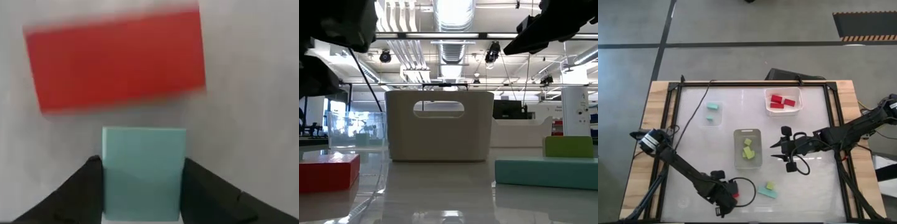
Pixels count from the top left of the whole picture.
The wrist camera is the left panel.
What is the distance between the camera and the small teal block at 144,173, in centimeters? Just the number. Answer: 9.7
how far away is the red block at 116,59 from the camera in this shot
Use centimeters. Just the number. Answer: 9.1
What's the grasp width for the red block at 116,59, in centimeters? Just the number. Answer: 3.0
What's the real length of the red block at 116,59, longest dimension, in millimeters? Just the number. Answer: 60
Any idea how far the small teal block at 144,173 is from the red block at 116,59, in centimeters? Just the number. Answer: 4.2
